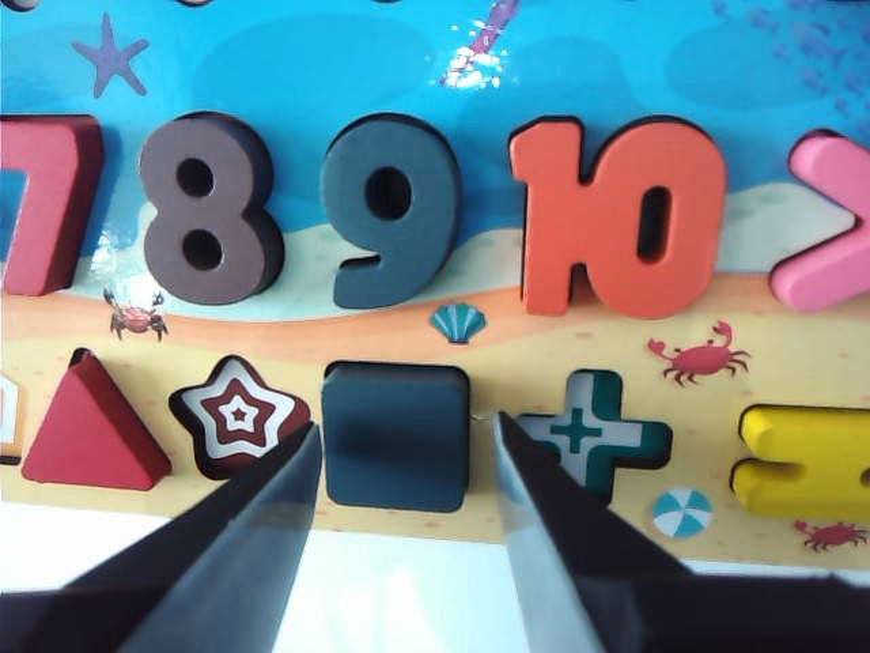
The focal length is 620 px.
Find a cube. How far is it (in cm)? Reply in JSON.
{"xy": [396, 436], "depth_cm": 14.5}
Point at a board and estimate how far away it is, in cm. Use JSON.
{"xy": [407, 67], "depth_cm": 12.6}
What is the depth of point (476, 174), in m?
0.132
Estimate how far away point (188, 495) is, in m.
0.168
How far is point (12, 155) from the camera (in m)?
0.138
